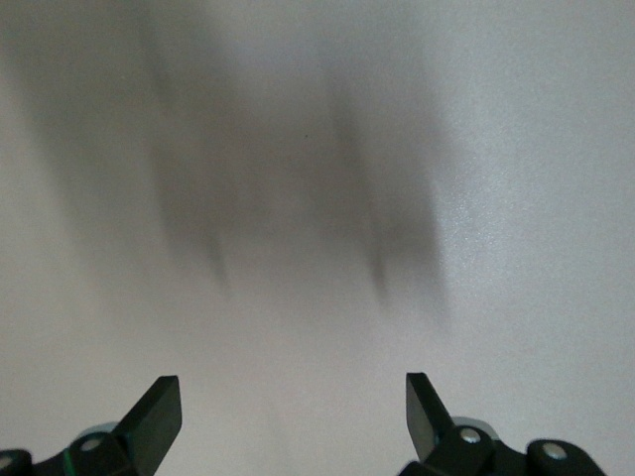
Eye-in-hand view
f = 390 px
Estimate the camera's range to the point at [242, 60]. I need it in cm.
I'd estimate 19.8 centimeters.
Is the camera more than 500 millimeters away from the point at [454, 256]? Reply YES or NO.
NO
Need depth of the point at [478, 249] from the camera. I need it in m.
About 0.199 meters.
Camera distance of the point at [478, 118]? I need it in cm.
Its depth is about 18.4 centimeters.
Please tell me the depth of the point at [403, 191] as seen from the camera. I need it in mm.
Somewhere near 199 millimeters.
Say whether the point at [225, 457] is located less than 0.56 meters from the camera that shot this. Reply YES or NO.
YES
